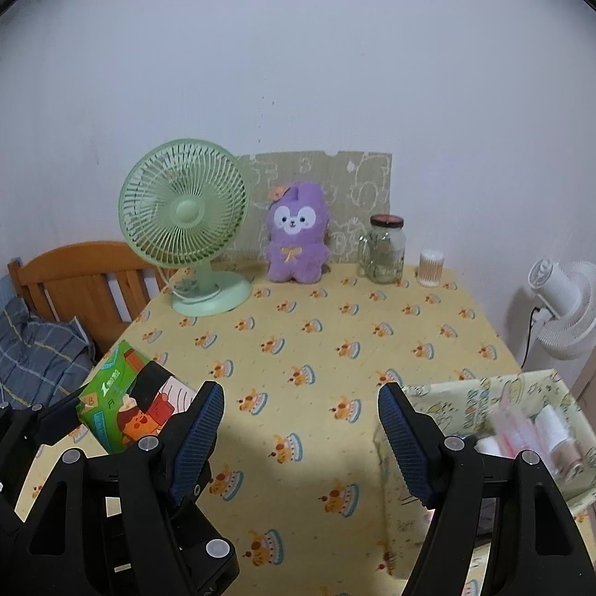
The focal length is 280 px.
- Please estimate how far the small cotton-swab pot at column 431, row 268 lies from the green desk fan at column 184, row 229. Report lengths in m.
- approximately 0.49 meters
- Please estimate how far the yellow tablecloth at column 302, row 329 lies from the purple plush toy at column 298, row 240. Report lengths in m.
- approximately 0.20 meters
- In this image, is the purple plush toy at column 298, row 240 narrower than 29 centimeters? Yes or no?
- yes
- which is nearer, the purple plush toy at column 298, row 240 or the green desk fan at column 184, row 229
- the green desk fan
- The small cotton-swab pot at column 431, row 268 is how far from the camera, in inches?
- approximately 22 inches
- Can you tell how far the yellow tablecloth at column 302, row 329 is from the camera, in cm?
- approximately 47 centimeters
